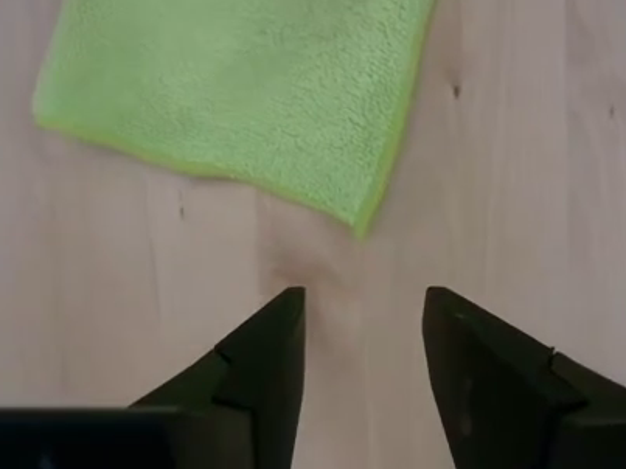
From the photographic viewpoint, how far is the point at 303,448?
231 millimetres

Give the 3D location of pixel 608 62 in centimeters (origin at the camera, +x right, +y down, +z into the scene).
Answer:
(13.0, -7.6, 21.9)

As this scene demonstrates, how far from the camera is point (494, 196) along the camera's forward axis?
0.223 m

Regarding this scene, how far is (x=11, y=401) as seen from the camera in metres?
0.233

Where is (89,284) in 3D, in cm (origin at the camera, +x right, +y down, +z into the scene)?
(-10.2, 2.3, 22.9)

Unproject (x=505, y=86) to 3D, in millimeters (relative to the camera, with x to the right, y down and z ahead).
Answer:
(85, -66, 220)

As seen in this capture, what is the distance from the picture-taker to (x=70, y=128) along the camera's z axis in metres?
0.226

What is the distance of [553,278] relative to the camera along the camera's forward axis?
22.4 cm

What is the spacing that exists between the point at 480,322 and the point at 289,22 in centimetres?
17.7

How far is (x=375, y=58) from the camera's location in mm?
221

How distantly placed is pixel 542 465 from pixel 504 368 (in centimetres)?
1.3

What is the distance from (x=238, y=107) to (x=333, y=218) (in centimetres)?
6.5

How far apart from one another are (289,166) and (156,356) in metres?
0.106

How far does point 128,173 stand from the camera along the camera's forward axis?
0.227 m

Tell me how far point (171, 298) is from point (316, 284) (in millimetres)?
66

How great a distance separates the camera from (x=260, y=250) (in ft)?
0.744

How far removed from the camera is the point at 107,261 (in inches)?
9.00

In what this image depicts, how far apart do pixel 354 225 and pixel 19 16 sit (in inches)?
6.99
